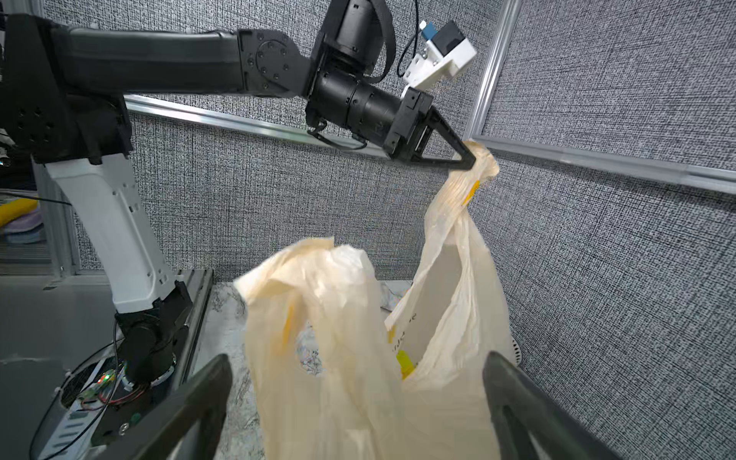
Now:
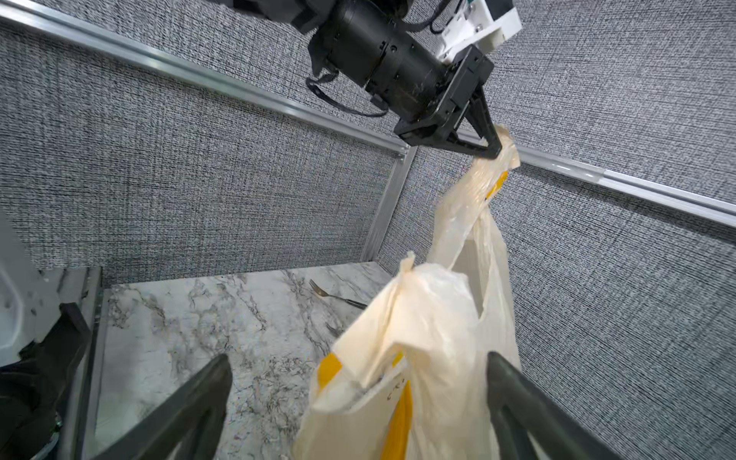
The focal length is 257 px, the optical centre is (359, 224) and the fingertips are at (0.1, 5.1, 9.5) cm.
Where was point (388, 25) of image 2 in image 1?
[353, 84]
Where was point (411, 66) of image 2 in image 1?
[371, 111]
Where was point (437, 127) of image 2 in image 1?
[391, 153]
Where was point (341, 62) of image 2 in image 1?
[326, 115]
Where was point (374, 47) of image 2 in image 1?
[343, 102]
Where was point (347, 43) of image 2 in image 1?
[326, 103]
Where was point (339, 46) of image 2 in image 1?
[321, 105]
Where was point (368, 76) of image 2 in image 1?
[345, 123]
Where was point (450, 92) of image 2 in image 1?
[394, 127]
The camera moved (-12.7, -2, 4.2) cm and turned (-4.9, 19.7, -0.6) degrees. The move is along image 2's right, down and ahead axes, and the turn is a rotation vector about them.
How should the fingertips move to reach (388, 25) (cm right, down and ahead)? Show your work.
In image 1: (353, 84)
Lens distortion: small
Without the rotation = (353, 84) rotated by (4.9, -19.7, 0.6) degrees = (259, 42)
Disparity in x = 259 - 388 = -129 px
Pixels from centre = 259 - 359 = -100 px
Depth = (focal length * move right - pixels from centre * move ahead) / disparity = (257 * (-12.7) - (-100) * 4.2) / (-129) = (-3263.9 - (-420)) / (-129) = -2843.9 / (-129) = 22.0 cm
Right of the camera: about 2.5 cm
Down from the camera: about -15.9 cm
Offset = (right, down, depth) - fingertips = (2.5, -15.9, 22.0) - (0.1, 5.1, 9.5) = (2.4, -21.0, 12.5) cm
Between the fingers? no
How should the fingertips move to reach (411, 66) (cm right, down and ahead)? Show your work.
In image 1: (371, 111)
Lens distortion: small
Without the rotation = (371, 111) rotated by (4.9, -19.7, 0.6) degrees = (280, 77)
Disparity in x = 280 - 411 = -131 px
Pixels from centre = 280 - 359 = -79 px
Depth = (focal length * move right - pixels from centre * move ahead) / disparity = (257 * (-12.7) - (-79) * 4.2) / (-131) = (-3263.9 - (-331.8)) / (-131) = -2932.1 / (-131) = 22.4 cm
Right of the camera: about 4.6 cm
Down from the camera: about -12.8 cm
Offset = (right, down, depth) - fingertips = (4.6, -12.8, 22.4) - (0.1, 5.1, 9.5) = (4.5, -17.9, 12.9) cm
Between the fingers? no
